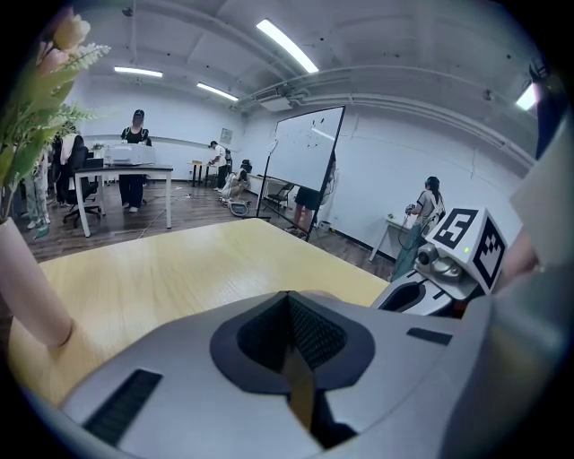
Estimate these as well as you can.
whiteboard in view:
yes
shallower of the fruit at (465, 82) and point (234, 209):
no fruit visible
